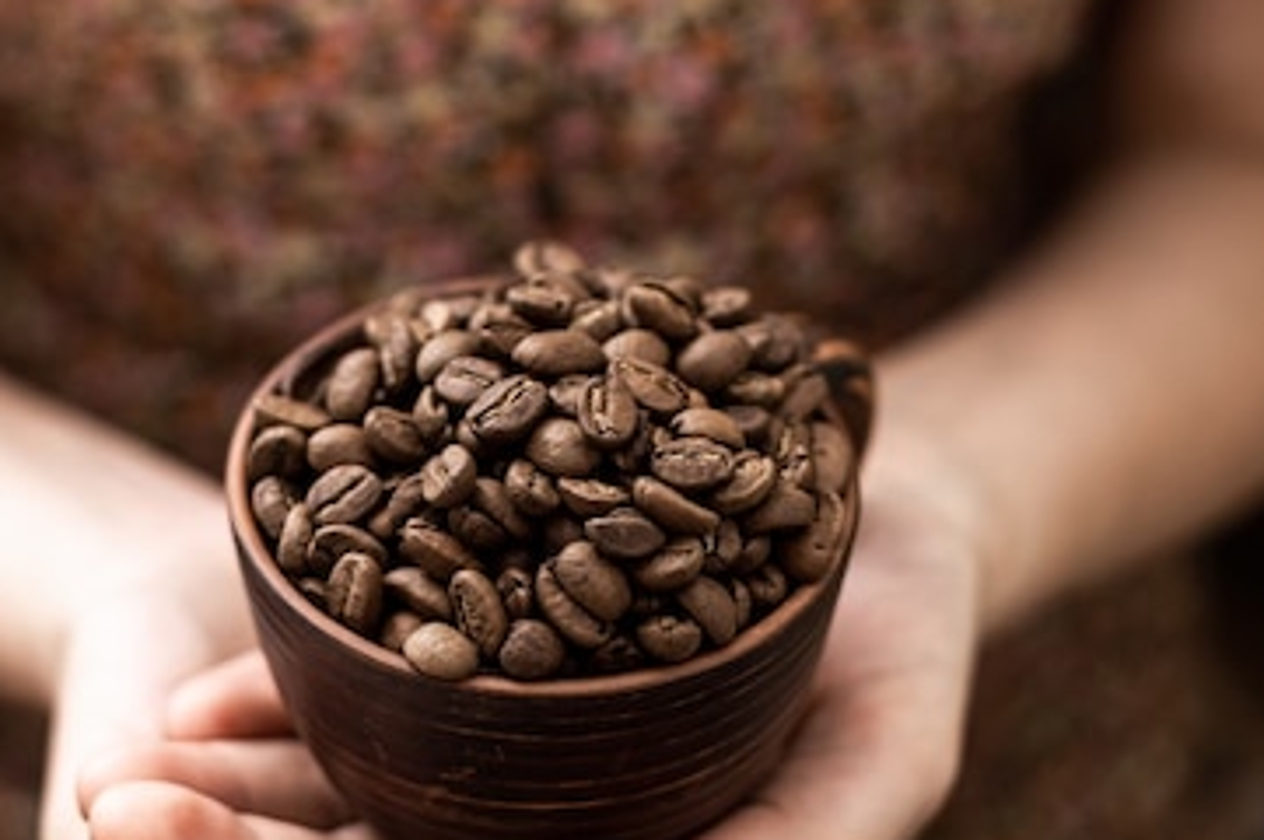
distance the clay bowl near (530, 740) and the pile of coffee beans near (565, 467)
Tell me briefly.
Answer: 1.4 inches
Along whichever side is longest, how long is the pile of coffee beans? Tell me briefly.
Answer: It measures roughly 3.2 inches.
